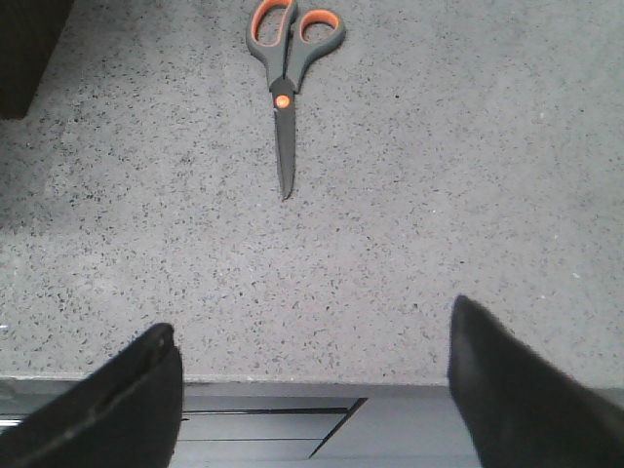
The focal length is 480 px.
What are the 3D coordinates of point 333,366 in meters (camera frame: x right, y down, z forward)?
(0.014, 0.079, 0.264)

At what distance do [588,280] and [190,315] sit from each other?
0.24 meters

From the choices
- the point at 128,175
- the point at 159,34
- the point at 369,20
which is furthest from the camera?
the point at 369,20

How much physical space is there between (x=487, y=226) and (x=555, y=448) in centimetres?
26.2

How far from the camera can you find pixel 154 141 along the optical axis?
1.079 feet

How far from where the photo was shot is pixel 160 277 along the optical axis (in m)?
0.28

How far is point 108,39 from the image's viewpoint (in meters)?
0.38

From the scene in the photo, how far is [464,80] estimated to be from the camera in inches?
15.27

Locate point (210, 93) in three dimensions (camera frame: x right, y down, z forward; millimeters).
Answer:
(-73, -96, 357)

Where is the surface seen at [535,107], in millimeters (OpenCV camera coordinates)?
(178, -90, 379)

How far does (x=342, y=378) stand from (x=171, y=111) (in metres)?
0.22

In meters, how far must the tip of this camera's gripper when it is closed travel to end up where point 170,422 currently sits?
0.04

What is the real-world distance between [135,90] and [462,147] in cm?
24.2

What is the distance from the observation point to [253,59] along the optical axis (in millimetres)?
380

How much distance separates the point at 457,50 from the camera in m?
0.41

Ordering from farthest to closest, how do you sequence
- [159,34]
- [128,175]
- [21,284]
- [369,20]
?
1. [369,20]
2. [159,34]
3. [128,175]
4. [21,284]

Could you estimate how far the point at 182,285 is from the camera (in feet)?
0.92

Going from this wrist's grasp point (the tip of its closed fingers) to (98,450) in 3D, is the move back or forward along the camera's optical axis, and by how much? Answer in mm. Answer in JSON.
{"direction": "back", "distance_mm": 42}

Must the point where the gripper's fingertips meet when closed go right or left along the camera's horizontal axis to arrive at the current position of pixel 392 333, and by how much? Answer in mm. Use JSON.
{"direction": "right", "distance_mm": 45}

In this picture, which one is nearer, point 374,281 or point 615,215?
point 374,281

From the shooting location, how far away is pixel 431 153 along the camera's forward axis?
346 mm

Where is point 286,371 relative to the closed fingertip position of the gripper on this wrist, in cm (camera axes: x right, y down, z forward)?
(-1.5, 4.9, 14.3)

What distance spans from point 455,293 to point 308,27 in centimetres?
25.2

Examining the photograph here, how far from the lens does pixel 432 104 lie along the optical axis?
1.218 feet

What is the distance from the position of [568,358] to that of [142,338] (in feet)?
0.85

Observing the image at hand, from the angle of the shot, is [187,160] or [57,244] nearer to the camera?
[57,244]

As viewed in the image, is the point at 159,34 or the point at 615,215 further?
the point at 159,34
